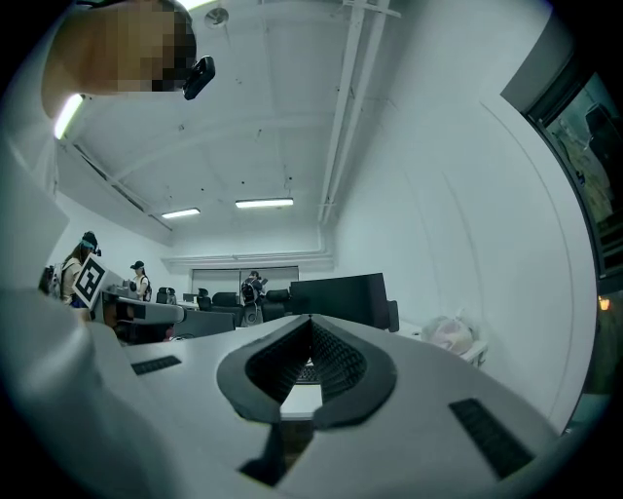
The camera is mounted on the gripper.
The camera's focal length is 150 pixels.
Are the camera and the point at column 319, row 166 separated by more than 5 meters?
no
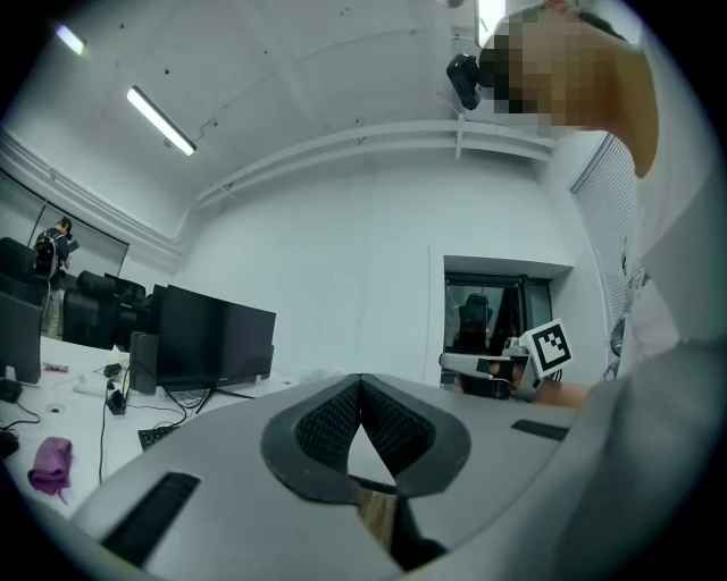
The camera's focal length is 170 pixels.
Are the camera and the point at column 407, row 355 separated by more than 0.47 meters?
yes
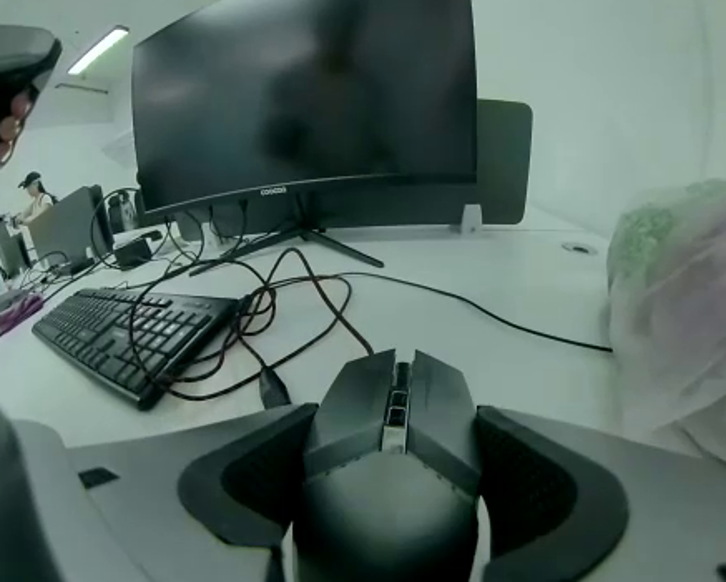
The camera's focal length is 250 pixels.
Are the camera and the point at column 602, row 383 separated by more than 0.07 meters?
yes
